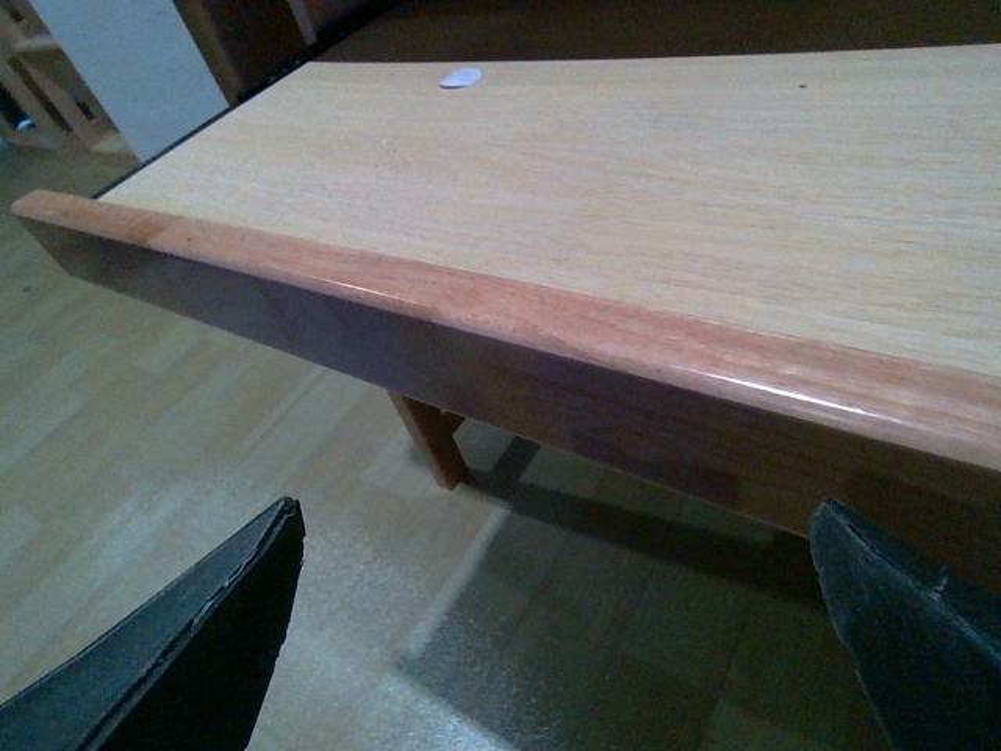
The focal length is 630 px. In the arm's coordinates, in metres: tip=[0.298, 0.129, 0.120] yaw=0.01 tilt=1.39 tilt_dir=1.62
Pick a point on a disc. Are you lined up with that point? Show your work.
Disc: at (462, 75)
Spot straight below the gripper: (574, 620)
Gap right in the picture: about -0.034 m
Gap up in the picture: about 0.311 m
Picture right, in the arm's axes = (cos(yaw), sin(yaw)) = (cos(0.01), sin(0.01)) = (1.000, 0.010)
Picture up, in the arm's axes = (-sin(yaw), cos(yaw)) = (-0.010, 1.000)
Move = gap right * picture right + gap up * picture up = -0.034 * (1.000, 0.010) + 0.311 * (-0.010, 1.000) = (-0.037, 0.311) m
Target = tip + move = (0.298, 0.129) + (-0.037, 0.311) = (0.261, 0.440) m
Distance to move = sqrt((-0.037)^2 + 0.311^2) = 0.313 m
Lined up (within 0.02 m)? 0.313 >= 0.02, so no
